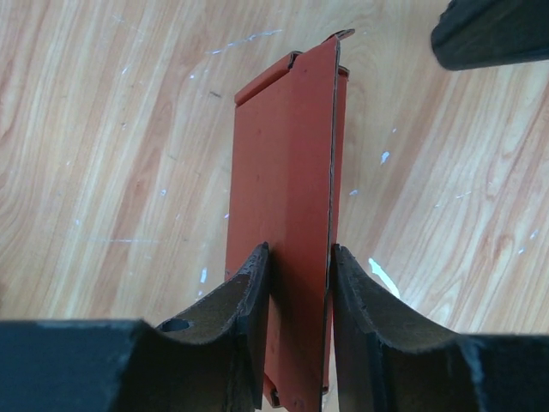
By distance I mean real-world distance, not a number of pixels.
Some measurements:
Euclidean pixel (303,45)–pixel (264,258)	14 cm
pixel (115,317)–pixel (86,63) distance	15 cm
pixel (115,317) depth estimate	23 cm
